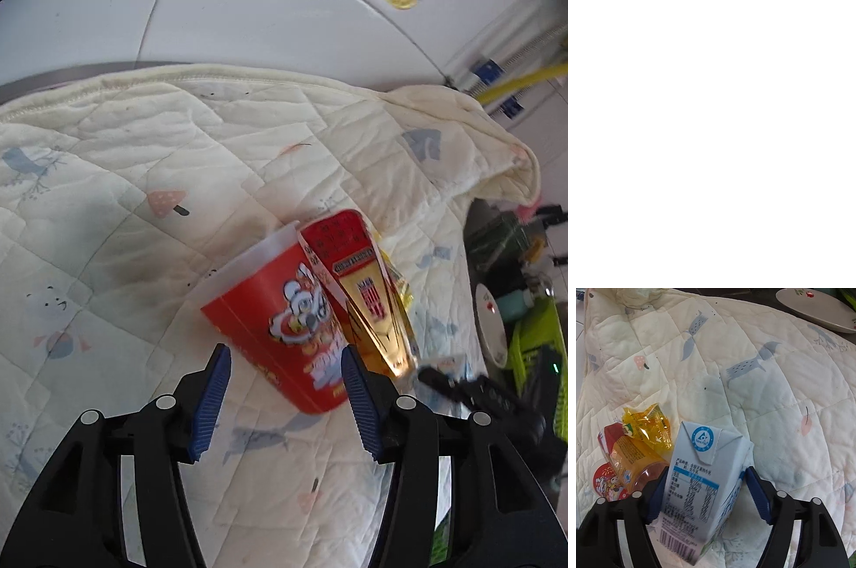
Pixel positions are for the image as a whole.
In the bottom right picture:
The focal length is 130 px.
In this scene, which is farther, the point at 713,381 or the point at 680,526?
the point at 713,381

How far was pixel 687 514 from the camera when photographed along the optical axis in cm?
7.0

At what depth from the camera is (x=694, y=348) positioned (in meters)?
0.175

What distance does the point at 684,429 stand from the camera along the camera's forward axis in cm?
8.1

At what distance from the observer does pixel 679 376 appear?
7.48 inches

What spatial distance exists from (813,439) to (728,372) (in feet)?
0.399

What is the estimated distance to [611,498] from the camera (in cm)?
13.0

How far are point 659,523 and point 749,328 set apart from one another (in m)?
0.242

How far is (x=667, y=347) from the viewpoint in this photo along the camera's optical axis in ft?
0.600

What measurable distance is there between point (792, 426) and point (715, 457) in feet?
0.281

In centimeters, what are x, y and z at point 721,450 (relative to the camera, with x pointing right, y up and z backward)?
(0.3, -1.2, -7.0)

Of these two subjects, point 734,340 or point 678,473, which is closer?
point 678,473

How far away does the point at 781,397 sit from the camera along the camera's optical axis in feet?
0.399

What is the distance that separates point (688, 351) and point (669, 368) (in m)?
0.043

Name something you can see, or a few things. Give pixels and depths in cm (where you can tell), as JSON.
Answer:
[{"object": "milk carton", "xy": [699, 481], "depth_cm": 7.1}, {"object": "plate", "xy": [822, 307]}, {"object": "glossy crinkled yellow plastic wrapper", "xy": [648, 425], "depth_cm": 14.8}]

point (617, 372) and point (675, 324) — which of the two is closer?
point (617, 372)

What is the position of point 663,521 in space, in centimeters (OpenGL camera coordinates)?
(-3.8, -6.9, -7.4)

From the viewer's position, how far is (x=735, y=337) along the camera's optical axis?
5.97 inches
